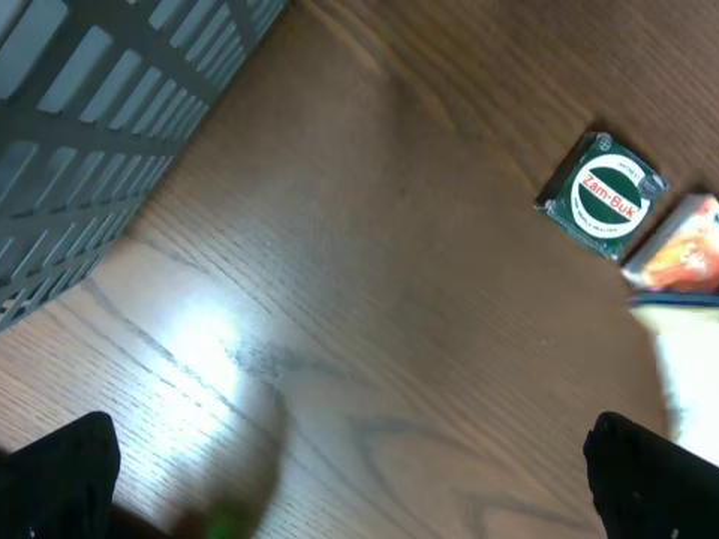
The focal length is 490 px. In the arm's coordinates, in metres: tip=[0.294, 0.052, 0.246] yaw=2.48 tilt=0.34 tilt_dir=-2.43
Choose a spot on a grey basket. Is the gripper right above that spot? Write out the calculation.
Grey basket: pixel (20, 166)
Where the gripper would land: (322, 273)
Offset right in the image ≈ -0.093 m
Offset up in the image ≈ 0.057 m
Image right, in the arm's axes = (cos(yaw), sin(yaw)) = (cos(2.48), sin(2.48)) = (-0.789, 0.614)
Image up, in the arm's axes = (-sin(yaw), cos(yaw)) = (-0.614, -0.789)
Move = offset right · image right + offset up · image up = -0.093 · (-0.789, 0.614) + 0.057 · (-0.614, -0.789) = (0.038, -0.102) m
New position = tip + move = (0.294, 0.052) + (0.038, -0.102) = (0.332, -0.050) m
Length of the move = √(0.038² + (-0.102)²) = 0.109 m
Lined up (within 0.02 m)? 0.109 ≥ 0.02, so no
